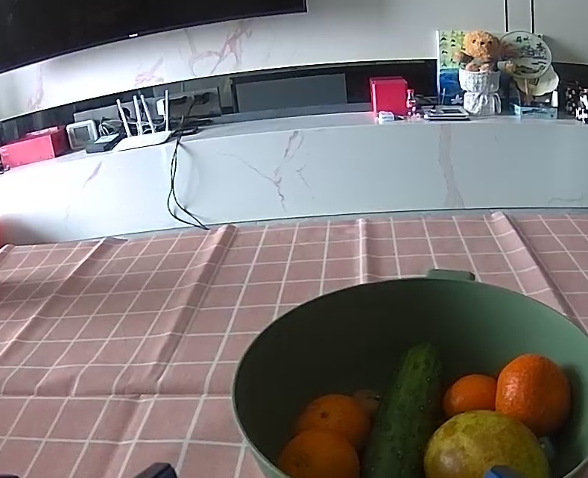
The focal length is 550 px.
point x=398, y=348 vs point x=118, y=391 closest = point x=398, y=348
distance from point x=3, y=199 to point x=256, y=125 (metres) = 0.99
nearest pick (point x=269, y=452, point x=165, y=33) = point x=269, y=452
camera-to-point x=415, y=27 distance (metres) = 1.83
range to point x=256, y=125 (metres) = 1.88
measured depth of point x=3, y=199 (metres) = 1.91
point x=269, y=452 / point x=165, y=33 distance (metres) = 1.89
